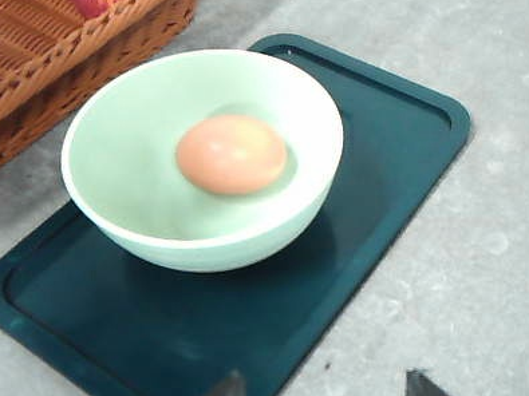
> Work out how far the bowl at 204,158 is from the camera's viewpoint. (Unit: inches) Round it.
13 in, roughly.
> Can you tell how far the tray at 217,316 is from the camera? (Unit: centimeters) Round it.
Approximately 31 cm.
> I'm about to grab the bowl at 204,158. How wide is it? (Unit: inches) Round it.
5 in
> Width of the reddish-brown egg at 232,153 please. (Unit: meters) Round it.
My estimate is 0.06 m.
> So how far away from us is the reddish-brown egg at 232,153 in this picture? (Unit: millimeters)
The depth is 317 mm.
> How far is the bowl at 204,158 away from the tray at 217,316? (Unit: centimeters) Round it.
~8 cm
